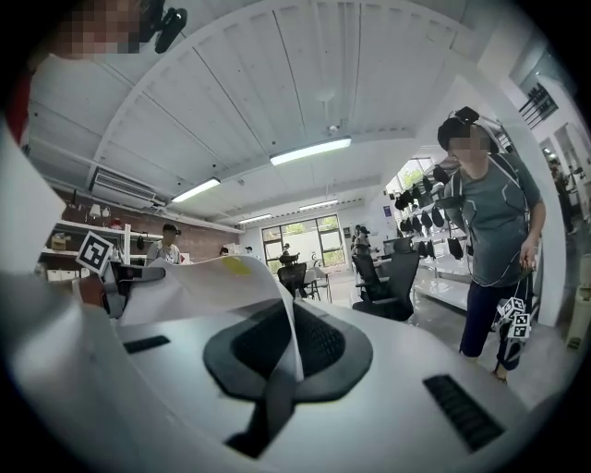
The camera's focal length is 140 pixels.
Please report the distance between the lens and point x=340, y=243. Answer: 4729 millimetres
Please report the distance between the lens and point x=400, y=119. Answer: 1523 millimetres
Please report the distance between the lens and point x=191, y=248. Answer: 3666 millimetres
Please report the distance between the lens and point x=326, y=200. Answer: 4400 millimetres
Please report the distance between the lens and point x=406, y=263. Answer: 1123 millimetres
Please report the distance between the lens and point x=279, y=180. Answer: 3086 millimetres
